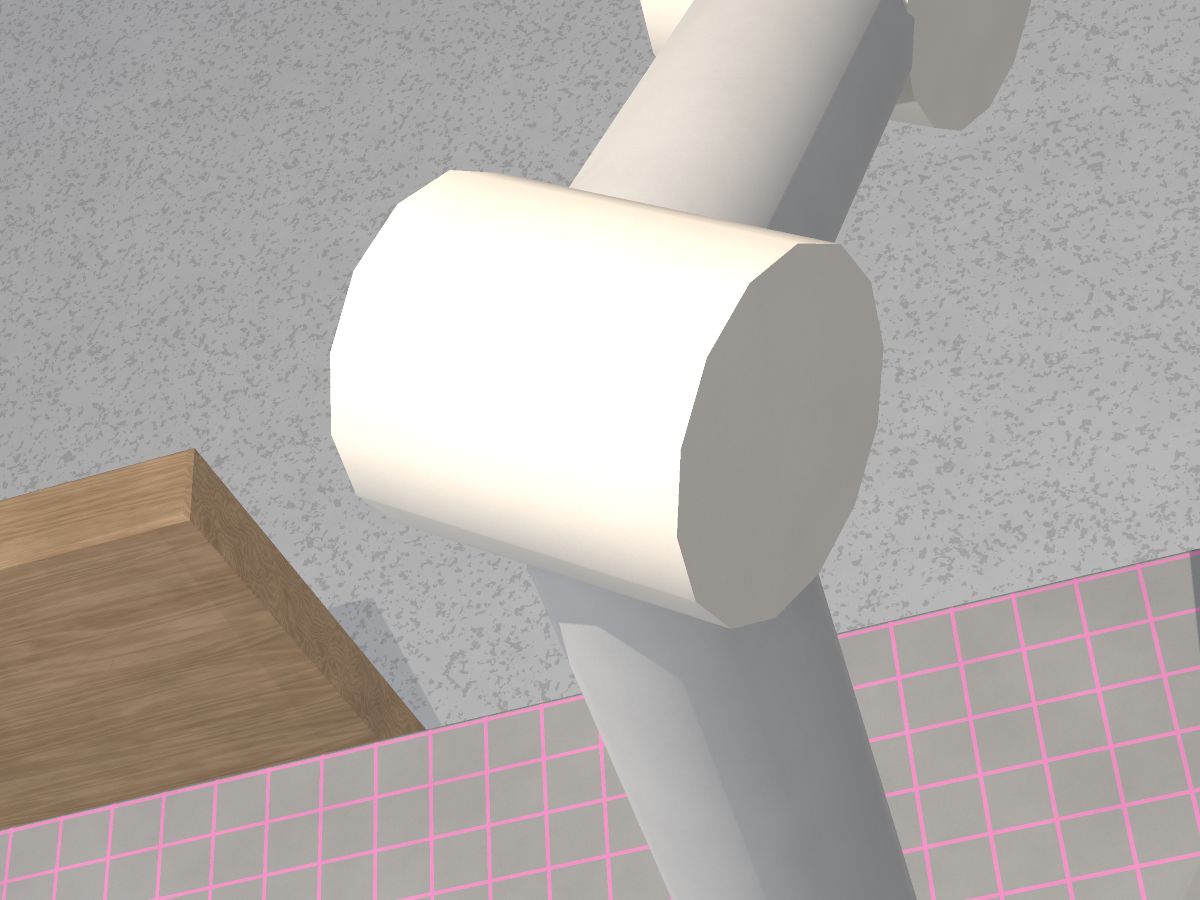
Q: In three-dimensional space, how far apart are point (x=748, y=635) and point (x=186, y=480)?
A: about 1225 millimetres
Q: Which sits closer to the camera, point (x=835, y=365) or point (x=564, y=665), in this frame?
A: point (x=835, y=365)
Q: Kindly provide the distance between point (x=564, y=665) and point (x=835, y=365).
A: about 1723 millimetres
